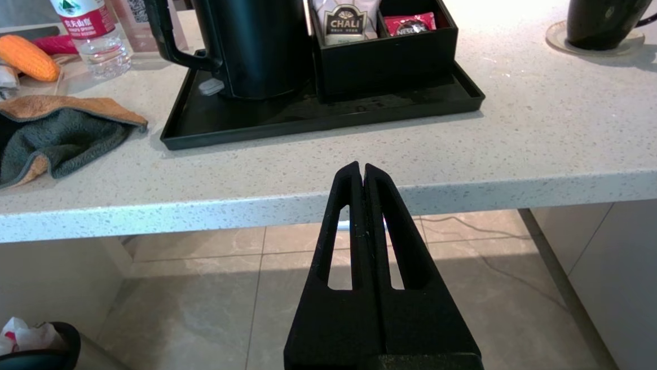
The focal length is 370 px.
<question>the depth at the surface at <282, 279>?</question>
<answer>1.331m</answer>
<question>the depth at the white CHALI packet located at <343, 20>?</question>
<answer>0.463m</answer>
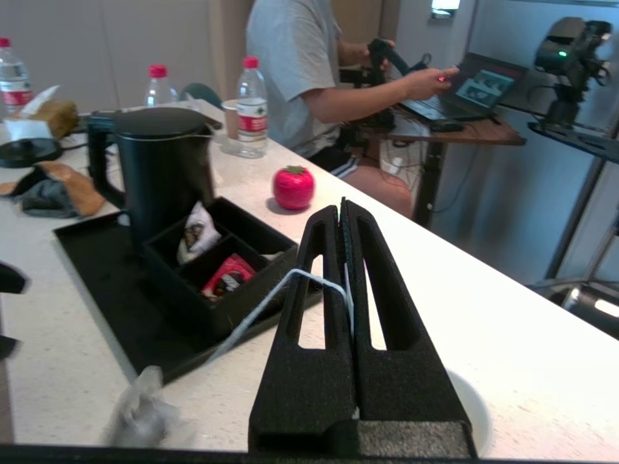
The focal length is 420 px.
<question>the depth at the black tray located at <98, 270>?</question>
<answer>0.571m</answer>
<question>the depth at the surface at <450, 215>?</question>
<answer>1.931m</answer>
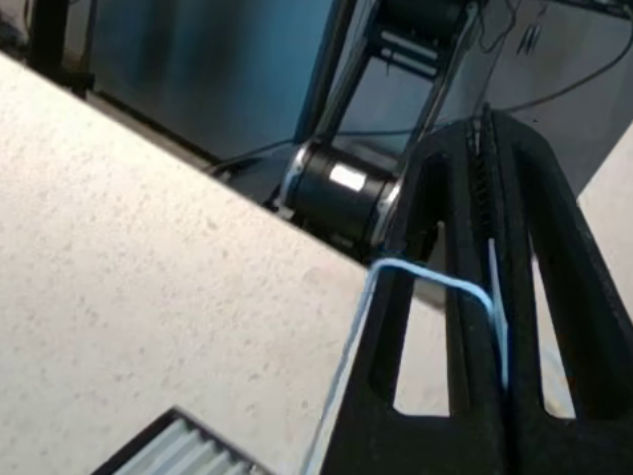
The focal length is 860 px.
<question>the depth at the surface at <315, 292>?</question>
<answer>0.515m</answer>
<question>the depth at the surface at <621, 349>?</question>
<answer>0.089m</answer>
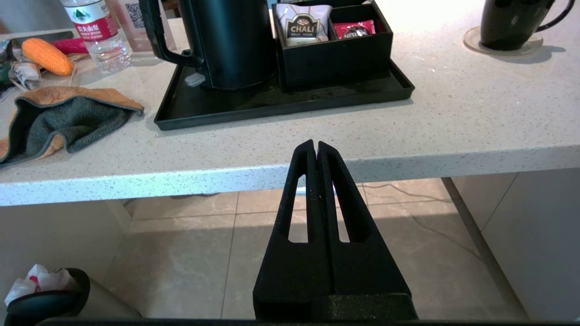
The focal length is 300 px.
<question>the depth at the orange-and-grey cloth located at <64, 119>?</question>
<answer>0.416m</answer>
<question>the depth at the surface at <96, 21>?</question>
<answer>0.515m</answer>
